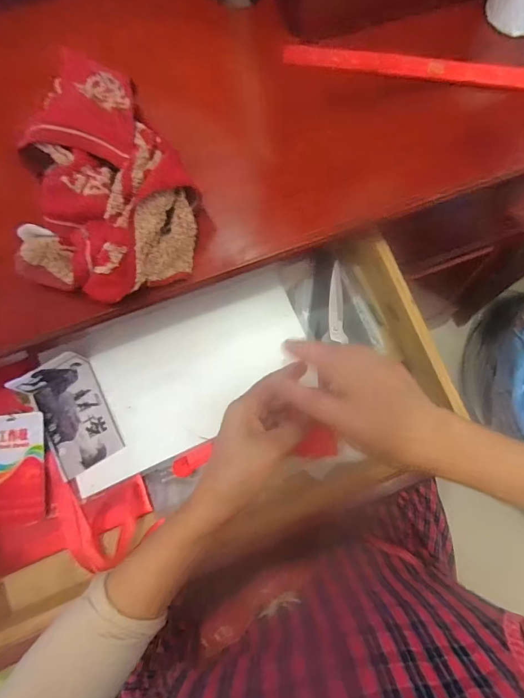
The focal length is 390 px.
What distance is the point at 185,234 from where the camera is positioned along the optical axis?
365 millimetres

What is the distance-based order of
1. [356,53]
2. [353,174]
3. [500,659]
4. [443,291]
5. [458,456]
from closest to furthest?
[500,659]
[458,456]
[356,53]
[353,174]
[443,291]

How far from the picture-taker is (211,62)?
548mm

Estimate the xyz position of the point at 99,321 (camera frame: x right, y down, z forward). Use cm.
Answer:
(-14.3, -2.4, 38.0)

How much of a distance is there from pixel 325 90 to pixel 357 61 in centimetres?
22.4

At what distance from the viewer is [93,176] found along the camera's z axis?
35.6cm

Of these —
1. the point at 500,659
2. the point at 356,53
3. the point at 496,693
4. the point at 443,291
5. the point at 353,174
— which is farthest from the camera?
the point at 443,291

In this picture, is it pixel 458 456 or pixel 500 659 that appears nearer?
pixel 500 659

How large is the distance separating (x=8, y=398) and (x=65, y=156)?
10.91 inches

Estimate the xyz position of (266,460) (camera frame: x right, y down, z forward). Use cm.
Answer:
(0.6, 8.4, 29.2)

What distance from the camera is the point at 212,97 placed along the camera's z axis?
583 mm

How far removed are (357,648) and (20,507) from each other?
1.341 ft

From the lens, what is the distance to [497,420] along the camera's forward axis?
765 millimetres

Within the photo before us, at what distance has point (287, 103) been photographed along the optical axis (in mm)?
621

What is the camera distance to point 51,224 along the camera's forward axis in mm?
377

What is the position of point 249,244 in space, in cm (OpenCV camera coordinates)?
(-1.5, -21.0, 80.1)

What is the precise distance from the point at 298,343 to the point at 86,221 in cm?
21.3

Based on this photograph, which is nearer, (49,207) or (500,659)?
(500,659)

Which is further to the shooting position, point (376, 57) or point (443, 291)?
point (443, 291)

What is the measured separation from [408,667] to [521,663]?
0.067m

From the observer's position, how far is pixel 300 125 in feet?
2.141

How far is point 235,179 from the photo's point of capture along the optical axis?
2.295ft

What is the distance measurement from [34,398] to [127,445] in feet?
0.413
